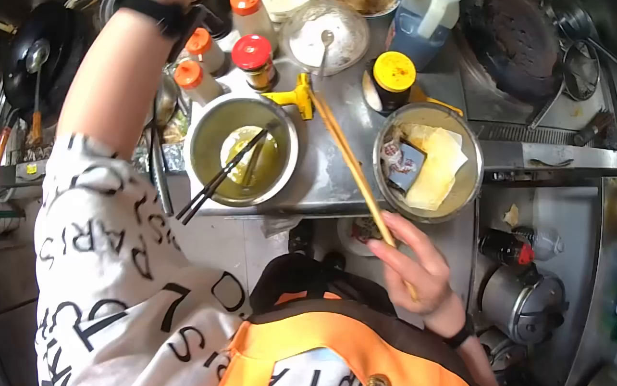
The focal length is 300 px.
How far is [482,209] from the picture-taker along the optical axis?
1305 millimetres

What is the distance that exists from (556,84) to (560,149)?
19.5 centimetres

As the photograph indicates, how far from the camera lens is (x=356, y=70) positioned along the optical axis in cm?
56.9

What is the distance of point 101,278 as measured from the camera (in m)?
0.144

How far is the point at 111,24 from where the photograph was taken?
184 millimetres

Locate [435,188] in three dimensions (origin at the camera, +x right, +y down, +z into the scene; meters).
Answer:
(0.255, -0.007, 0.559)

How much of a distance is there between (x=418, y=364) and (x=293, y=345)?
11.5 cm

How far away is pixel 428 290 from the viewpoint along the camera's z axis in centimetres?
28.0

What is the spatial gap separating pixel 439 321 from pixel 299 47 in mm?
536

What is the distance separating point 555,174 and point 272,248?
4.271 feet

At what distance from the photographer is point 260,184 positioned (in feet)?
1.850

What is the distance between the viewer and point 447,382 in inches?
7.73

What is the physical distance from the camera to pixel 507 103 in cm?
68.2

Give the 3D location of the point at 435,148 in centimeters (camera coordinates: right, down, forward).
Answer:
(26.1, -8.9, 56.4)

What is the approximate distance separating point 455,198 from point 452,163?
0.258ft

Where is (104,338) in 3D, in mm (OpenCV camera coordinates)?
(-111, 82, 119)

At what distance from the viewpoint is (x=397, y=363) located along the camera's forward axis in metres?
0.213
